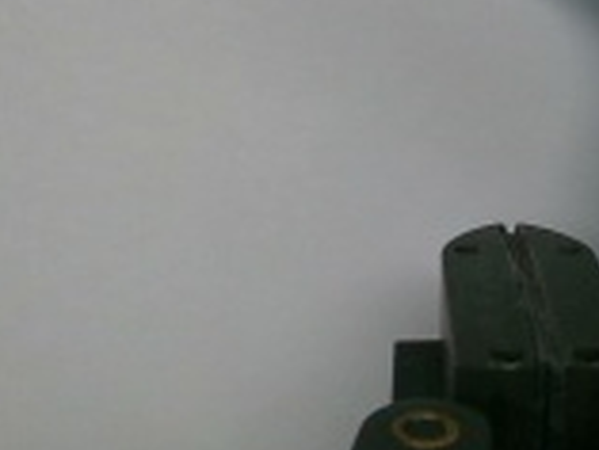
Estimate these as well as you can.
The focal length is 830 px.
<question>nearer the camera? the surface at (59, 253) or the surface at (421, 371)</question>
<answer>The surface at (421, 371).</answer>
<question>Need depth of the surface at (223, 348) from the camera. I need it in cm.</question>
<answer>About 11.9 centimeters.</answer>
<question>Let me check the distance from the surface at (528, 108) to the surface at (146, 322). I need it in cm.</question>
<answer>About 6.7 centimeters.</answer>
<question>Say the depth of the surface at (501, 211). I need it in cm.</question>
<answer>About 12.4 centimeters.</answer>
<question>So how far away from us is the surface at (528, 108) in this picture? I need it in cm.</question>
<answer>About 13.0 centimeters.</answer>
<question>In this photo, does the surface at (295, 181) lie less than 30 centimeters from the point the shot was taken from? Yes or no?</question>
<answer>Yes.</answer>
